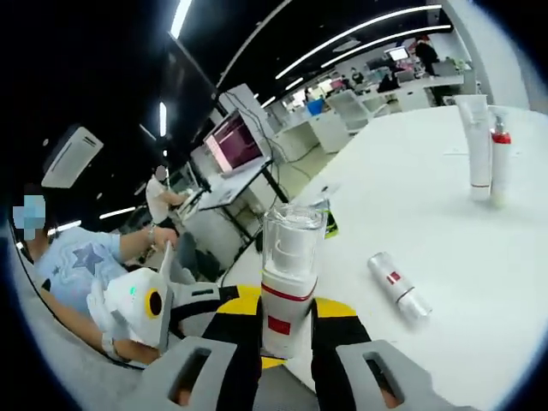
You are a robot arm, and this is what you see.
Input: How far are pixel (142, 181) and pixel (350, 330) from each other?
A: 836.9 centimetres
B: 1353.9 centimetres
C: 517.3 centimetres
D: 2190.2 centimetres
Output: C
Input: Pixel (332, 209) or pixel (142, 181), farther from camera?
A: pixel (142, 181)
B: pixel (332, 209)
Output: A
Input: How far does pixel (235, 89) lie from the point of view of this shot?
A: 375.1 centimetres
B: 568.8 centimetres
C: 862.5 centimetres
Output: A
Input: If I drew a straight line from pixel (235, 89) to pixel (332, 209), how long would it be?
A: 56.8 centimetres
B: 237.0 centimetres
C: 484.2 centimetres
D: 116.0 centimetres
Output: C
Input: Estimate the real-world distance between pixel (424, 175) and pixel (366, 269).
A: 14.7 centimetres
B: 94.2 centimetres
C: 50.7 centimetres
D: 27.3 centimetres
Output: D
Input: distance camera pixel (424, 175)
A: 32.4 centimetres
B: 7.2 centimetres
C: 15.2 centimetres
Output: A
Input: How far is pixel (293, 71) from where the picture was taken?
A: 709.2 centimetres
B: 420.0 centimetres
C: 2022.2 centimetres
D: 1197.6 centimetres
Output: B
